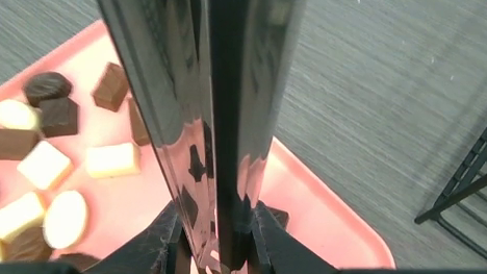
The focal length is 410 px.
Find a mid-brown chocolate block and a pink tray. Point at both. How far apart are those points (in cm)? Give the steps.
Mid-brown chocolate block: pixel (109, 93), depth ≈ 31.0 cm
Pink tray: pixel (323, 222), depth ≈ 28.3 cm
Gap in the image plane ≈ 18.2 cm
Depth gap = 31.0 - 28.3 = 2.7 cm
Distance = √(gap in the image plane² + depth gap²) = √(18.2² + 2.7²) = 18.4 cm
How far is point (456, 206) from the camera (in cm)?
28.7
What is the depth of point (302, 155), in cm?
30.5
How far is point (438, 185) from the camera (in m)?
0.295
